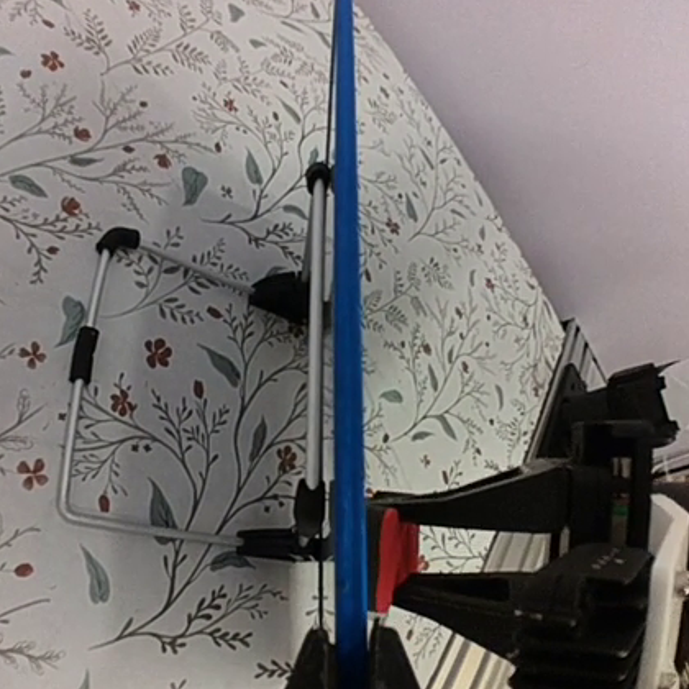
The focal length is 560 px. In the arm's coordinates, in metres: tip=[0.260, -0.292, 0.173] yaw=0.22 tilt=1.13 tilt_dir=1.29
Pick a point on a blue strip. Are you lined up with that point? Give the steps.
Blue strip: pixel (348, 517)
Going straight down, the gripper lands at: (66, 619)
Offset right in the image ≈ -0.008 m (measured in the arm's xy plane; from this camera angle, the point appears right of the landing spot)
Offset up in the image ≈ 0.023 m
Image right, in the arm's axes = (cos(yaw), sin(yaw)) = (cos(0.22), sin(0.22)) = (0.976, 0.218)
Image up, in the arm's axes = (-sin(yaw), cos(yaw)) = (-0.218, 0.976)
Move = offset right × image right + offset up × image up = -0.008 × (0.976, 0.218) + 0.023 × (-0.218, 0.976) = (-0.013, 0.021) m
Target = tip + move = (0.260, -0.292) + (-0.013, 0.021) = (0.247, -0.271) m
Distance to move = √((-0.013)² + 0.021²) = 0.025 m
Lined up (within 0.02 m)? 0.025 ≥ 0.02, so no
